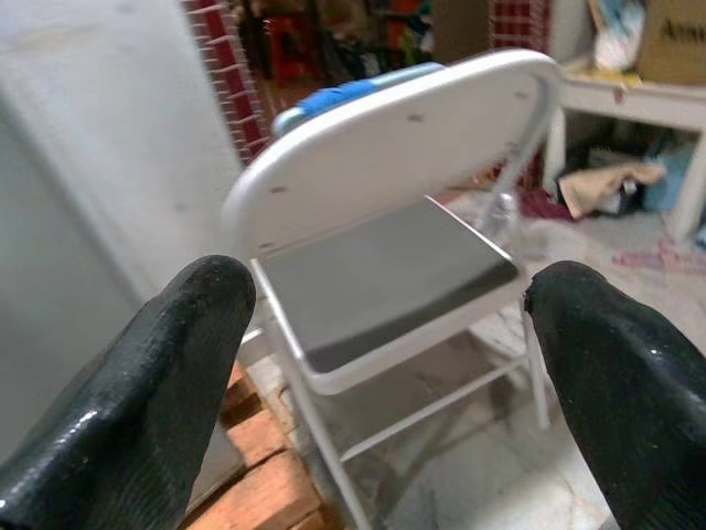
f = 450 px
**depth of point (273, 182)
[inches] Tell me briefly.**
Along the camera's viewing axis, point (273, 182) is 15.8 inches out.

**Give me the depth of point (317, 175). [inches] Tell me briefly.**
Point (317, 175) sits 16.8 inches from the camera.

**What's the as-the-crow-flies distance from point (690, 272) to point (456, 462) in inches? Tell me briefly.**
The Euclidean distance from point (690, 272) to point (456, 462) measures 32.2 inches.

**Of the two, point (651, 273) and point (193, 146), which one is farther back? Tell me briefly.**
Depth comparison of point (651, 273) and point (193, 146): the farther is point (651, 273).

